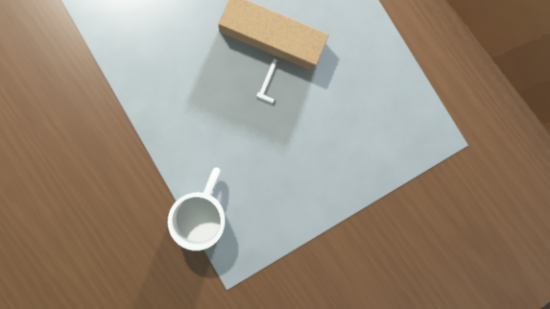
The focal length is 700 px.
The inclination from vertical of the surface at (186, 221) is 90°.
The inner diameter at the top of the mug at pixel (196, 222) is 6 cm.
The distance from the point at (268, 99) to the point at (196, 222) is 19 cm.
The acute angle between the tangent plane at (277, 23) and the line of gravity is 90°.
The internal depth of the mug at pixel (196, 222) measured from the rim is 6 cm.
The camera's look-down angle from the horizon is 86°.
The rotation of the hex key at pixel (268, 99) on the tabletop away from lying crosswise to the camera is 67°.
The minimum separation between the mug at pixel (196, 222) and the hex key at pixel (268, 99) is 11 cm.
